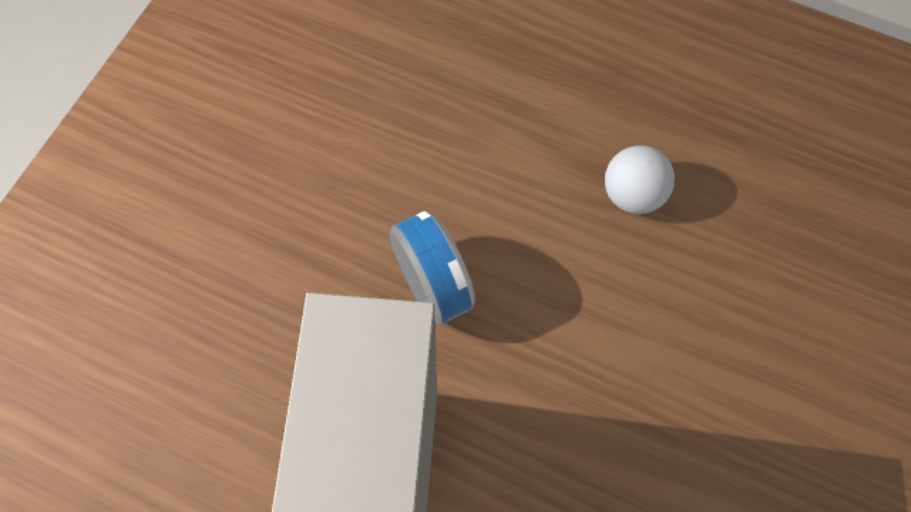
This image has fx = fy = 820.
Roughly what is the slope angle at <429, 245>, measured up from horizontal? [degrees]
3
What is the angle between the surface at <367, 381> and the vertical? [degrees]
90
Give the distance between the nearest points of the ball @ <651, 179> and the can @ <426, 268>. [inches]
5.7
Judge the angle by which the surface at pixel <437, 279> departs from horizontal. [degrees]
32
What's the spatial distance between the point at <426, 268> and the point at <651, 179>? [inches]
7.9
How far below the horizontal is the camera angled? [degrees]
68
